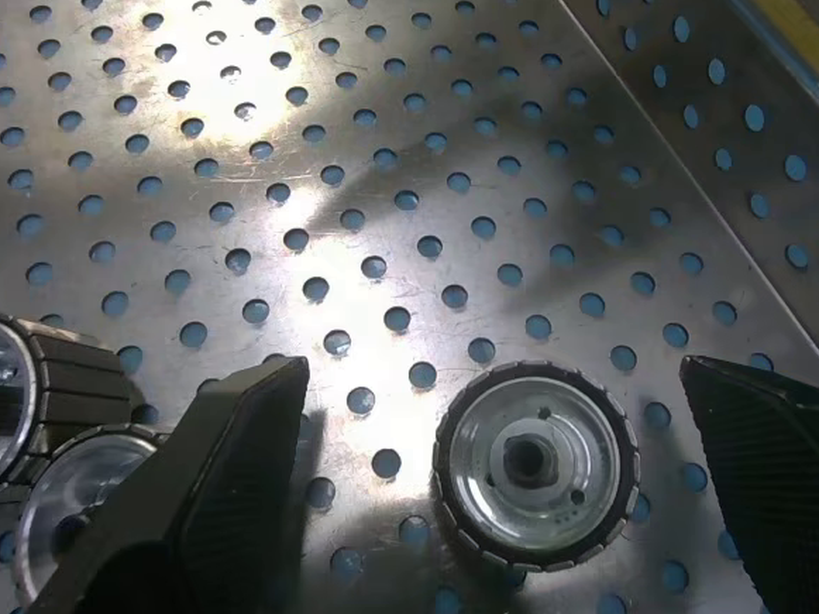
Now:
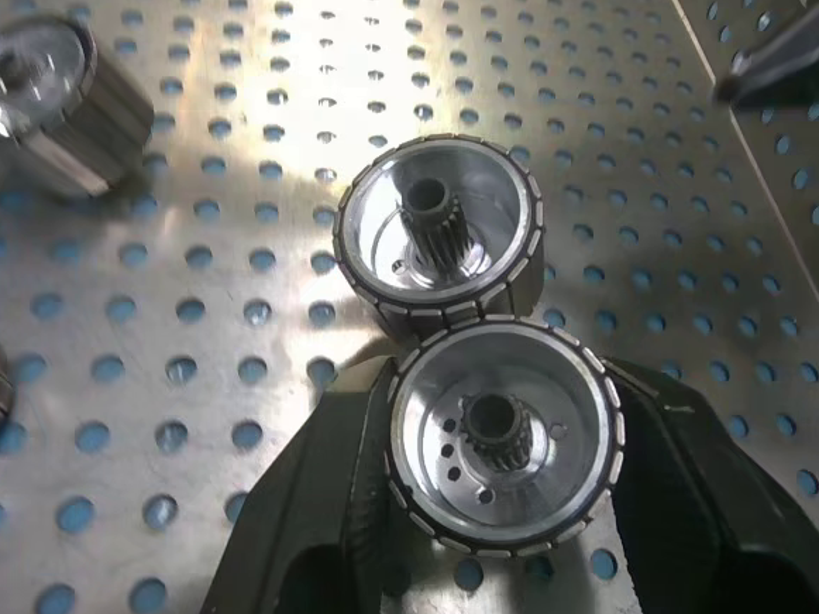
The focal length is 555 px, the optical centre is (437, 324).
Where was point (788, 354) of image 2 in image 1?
[635, 206]
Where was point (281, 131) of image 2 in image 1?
[27, 170]
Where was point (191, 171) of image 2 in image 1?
out of view
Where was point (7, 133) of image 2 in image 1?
out of view
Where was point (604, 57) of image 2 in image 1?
out of view
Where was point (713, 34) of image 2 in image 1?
out of view
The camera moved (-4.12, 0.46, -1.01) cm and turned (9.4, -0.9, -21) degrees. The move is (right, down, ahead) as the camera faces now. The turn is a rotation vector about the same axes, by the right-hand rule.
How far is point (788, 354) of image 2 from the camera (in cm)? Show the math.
In image 1: (635, 206)
Lens distortion: small
With the camera's turn undone = (635, 206) rotated by (-9.4, 0.9, 21) degrees = (655, 376)
Shift in x = 655 - 788 = -133 px
Pixels from centre = 655 - 437 = 218 px
Depth = (focal length × move right - pixels from centre × move ahead) / shift = (555 × (-4.12) - 218 × (-1.01)) / (-133) = (-2286.6 - (-220.18)) / (-133) = -2066.42 / (-133) = 15.5 cm
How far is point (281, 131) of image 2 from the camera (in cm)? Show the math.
In image 1: (27, 170)
Lens distortion: too large to triangulate
Depth ≈ 15.9 cm
